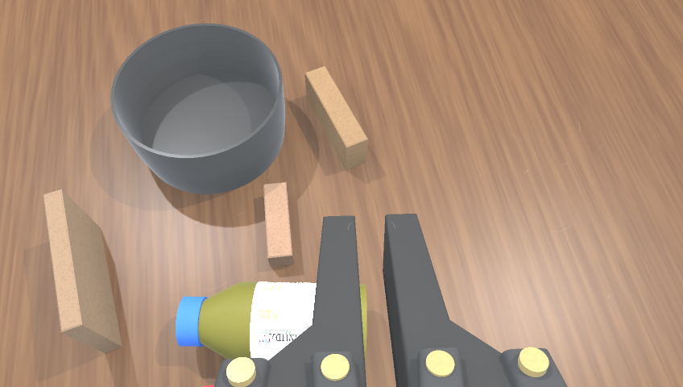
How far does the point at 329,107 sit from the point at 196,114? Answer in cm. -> 11.1 centimetres
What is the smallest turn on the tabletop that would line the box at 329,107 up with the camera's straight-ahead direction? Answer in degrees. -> 26 deg
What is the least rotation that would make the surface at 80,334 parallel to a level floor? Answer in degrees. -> 90 deg
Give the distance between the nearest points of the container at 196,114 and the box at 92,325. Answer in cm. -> 5.2 centimetres
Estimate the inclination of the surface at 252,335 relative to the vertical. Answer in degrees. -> 59 deg
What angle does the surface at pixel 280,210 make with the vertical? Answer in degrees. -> 90 deg
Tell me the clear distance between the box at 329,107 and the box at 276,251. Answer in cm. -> 4.8 centimetres
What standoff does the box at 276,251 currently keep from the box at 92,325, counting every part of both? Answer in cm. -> 10.7 centimetres
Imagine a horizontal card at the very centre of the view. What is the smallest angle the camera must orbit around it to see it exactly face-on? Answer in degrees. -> 28 deg
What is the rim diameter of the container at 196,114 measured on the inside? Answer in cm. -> 11.5 centimetres
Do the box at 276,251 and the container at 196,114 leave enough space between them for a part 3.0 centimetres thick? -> Nope
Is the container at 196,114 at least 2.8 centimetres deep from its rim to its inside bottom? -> Yep
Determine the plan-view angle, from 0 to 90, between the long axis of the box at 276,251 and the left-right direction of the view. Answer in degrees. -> 83 deg
